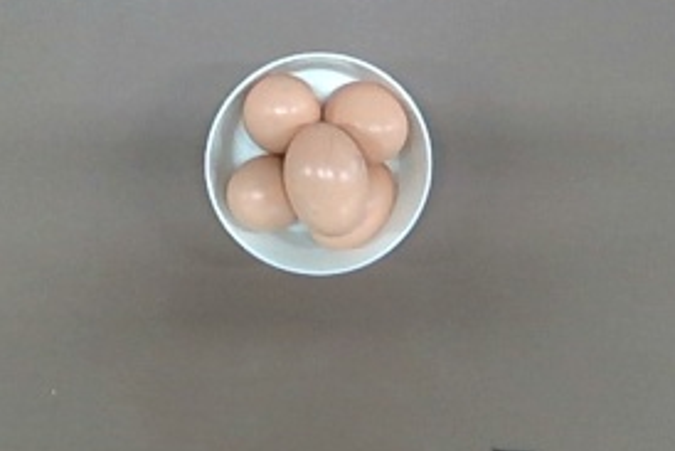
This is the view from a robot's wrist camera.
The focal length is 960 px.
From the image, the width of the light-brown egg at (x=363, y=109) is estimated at 0.031 m.
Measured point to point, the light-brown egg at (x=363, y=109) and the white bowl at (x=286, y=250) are 0.087 m apart.
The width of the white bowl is 0.119 m.
